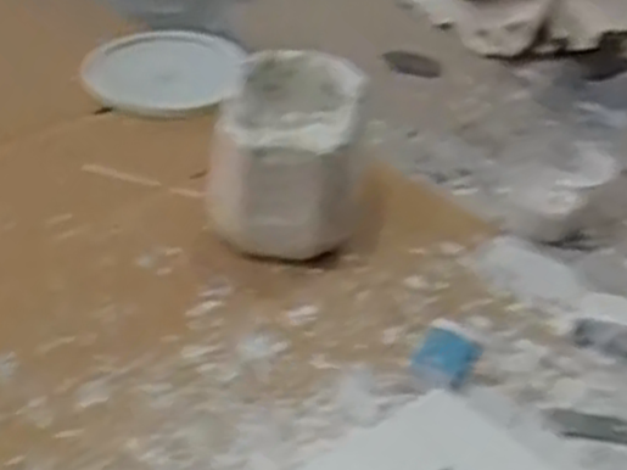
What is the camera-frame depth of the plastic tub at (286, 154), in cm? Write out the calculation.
Edges: (285, 48), (286, 260)
Physical size across the line of sight ≈ 12.6 cm
Apparent size = √((286 - 285)² + (260 - 48)²) = 212 px
Focal length ≈ 980 px
Depth = focal length · physical size / apparent size = 980 · 12.6 / 212 = 58.2 cm
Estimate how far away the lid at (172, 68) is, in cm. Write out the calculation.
Edges: (79, 73), (236, 73)
Physical size across the line of sight ≈ 12.1 cm
Apparent size = 236 - 79 = 157 px
Depth = focal length · physical size / apparent size = 980 · 12.1 / 157 = 75.5 cm
